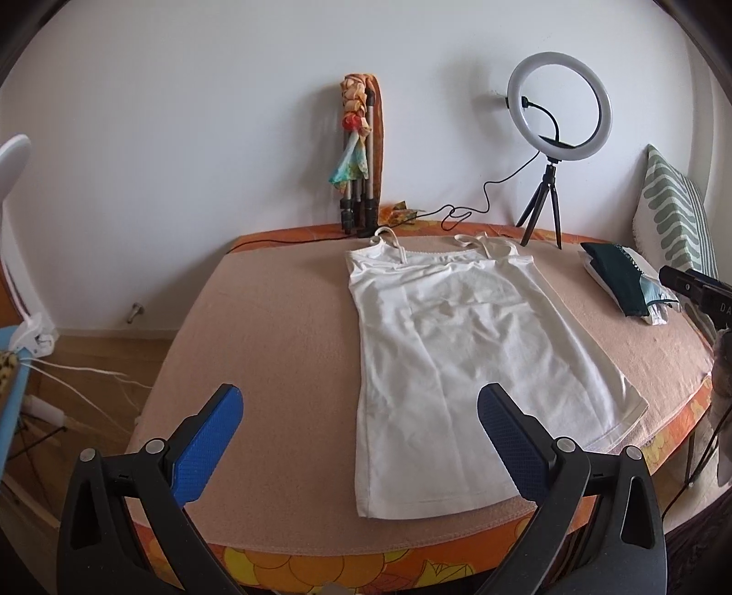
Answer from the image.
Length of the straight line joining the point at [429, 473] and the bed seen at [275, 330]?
around 0.250 m
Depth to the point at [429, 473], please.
around 0.196 m
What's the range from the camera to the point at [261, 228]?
around 0.618 m
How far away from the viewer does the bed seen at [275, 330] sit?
around 0.349 m
